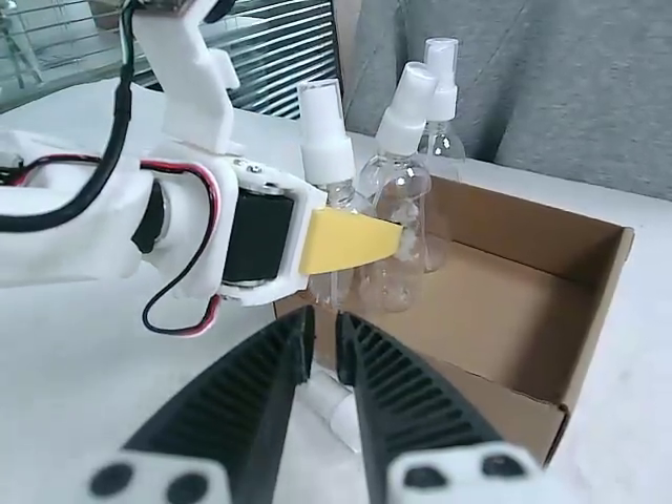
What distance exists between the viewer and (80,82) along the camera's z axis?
72.3 centimetres

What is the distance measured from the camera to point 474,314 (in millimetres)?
294

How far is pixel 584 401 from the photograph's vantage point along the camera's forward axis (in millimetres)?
249

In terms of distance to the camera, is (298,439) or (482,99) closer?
(298,439)

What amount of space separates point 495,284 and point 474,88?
21.3cm

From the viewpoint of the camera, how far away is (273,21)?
1.083m

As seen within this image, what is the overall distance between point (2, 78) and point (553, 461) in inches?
29.86

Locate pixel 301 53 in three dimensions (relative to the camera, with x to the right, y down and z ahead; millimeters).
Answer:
(-113, -496, 1183)

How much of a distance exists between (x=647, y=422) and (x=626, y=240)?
95mm

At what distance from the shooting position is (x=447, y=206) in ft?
1.085

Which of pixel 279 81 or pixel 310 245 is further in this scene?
pixel 279 81

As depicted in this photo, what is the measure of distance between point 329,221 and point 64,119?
58.9 centimetres

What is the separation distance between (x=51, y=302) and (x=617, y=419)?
346mm

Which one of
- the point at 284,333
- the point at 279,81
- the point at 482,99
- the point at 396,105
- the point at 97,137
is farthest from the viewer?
the point at 279,81

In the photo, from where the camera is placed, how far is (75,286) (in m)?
0.331

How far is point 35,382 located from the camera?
0.856ft

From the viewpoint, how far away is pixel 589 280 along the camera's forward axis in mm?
303

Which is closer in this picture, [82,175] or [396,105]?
[82,175]

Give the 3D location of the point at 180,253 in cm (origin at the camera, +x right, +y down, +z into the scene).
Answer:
(-5.5, 0.0, 15.7)

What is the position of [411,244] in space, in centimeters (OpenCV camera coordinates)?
(4.0, -0.5, 29.3)

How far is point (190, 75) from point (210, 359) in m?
0.173

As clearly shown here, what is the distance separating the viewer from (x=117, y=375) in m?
0.265

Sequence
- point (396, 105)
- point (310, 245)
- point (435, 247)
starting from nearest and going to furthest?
point (310, 245), point (396, 105), point (435, 247)
